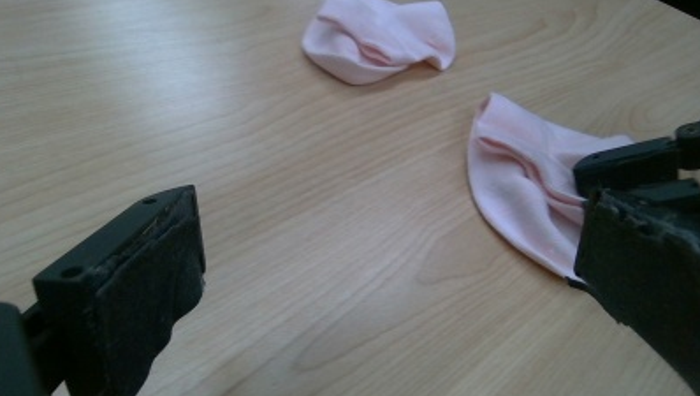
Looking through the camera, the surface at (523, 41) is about 31 centimeters away.
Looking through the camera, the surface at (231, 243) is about 15 centimeters away.
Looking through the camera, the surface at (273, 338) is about 13 centimeters away.
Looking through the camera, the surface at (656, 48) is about 34 centimeters away.
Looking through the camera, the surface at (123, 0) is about 25 centimeters away.
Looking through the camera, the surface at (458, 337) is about 14 centimeters away.
